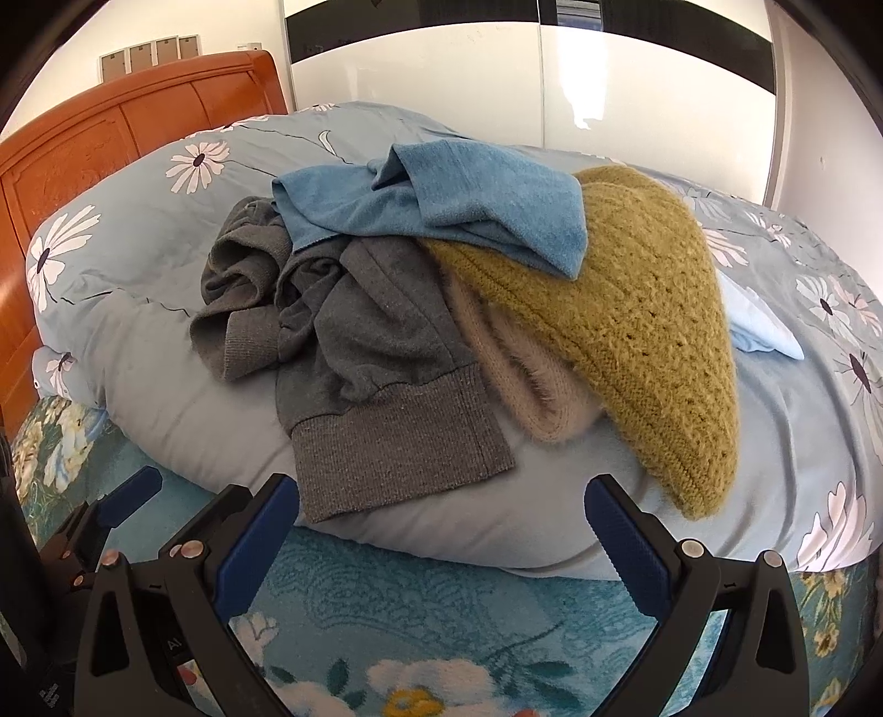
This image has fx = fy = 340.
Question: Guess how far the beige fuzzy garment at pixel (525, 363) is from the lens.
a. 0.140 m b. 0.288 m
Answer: a. 0.140 m

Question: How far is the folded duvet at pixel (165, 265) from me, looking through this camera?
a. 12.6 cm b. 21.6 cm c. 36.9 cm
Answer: c. 36.9 cm

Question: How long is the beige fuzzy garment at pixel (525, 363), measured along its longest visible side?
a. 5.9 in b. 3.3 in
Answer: b. 3.3 in

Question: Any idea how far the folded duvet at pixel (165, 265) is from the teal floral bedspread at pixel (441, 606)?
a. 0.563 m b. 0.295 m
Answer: a. 0.563 m

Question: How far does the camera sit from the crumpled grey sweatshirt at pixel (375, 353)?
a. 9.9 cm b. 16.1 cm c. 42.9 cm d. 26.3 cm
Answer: b. 16.1 cm

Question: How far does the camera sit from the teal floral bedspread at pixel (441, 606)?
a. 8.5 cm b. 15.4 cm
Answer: b. 15.4 cm

